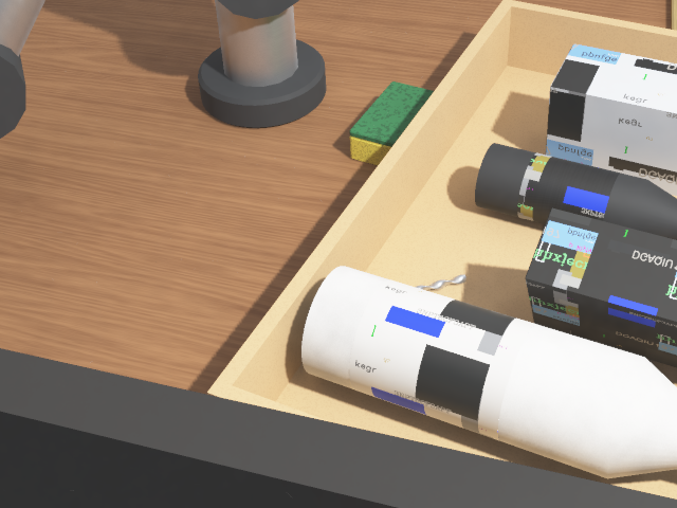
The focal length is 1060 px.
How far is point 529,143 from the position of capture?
1.061 m

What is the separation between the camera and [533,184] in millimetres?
931

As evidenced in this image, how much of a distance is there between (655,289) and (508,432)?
14.7 centimetres

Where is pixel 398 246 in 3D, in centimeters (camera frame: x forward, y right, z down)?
(95.5, 5.3, -0.7)

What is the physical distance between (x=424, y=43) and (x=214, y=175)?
320mm

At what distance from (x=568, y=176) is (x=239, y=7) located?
0.350m

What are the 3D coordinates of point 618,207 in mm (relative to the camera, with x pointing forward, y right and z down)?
(905, 236, -39)

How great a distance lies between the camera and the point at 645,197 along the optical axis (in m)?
0.902

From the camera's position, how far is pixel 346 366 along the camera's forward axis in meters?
0.781

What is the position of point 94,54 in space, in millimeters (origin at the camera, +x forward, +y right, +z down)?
(1234, -285, -233)

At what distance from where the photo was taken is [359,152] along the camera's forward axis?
1.048 meters

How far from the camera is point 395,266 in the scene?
93.6 cm

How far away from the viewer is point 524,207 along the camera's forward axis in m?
0.942

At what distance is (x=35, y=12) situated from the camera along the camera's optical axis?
3.108 feet

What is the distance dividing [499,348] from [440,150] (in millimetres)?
337

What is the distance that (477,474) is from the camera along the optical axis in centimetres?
25.5

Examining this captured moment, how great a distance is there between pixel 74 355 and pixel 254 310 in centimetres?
15.4
